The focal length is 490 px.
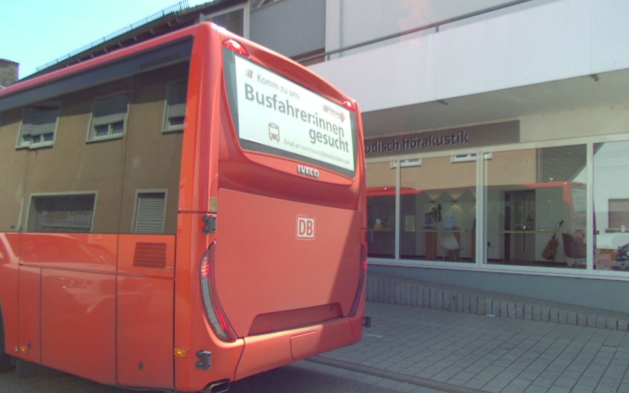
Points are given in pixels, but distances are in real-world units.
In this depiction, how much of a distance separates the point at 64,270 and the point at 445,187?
1250 centimetres

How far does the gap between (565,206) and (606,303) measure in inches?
203

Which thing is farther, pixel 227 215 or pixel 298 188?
pixel 298 188

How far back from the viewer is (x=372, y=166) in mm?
4853

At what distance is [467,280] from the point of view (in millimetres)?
9725

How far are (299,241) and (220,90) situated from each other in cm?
124

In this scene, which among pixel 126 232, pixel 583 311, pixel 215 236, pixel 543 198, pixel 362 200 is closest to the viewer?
pixel 215 236

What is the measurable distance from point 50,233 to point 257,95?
2238 mm

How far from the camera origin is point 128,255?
3.54 metres

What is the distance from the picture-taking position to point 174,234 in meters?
3.28

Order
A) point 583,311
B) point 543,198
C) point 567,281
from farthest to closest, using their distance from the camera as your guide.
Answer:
1. point 543,198
2. point 567,281
3. point 583,311

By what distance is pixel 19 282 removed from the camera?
4392 mm

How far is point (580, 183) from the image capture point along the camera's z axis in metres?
12.7

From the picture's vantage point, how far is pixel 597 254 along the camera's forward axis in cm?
1034

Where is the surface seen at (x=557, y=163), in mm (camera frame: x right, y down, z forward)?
(6415, -838, 13050)

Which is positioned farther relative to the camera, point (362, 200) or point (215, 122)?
point (362, 200)

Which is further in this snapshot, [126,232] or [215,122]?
[126,232]

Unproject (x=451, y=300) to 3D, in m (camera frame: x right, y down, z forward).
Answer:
(2.46, 1.82, 8.74)

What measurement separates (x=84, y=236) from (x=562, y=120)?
814 centimetres

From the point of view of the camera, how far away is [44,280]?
414 centimetres

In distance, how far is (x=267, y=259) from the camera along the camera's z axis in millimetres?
3420

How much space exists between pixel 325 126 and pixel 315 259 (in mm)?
1103

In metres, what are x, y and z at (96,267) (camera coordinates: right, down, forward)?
(-1.70, 0.54, 3.76)
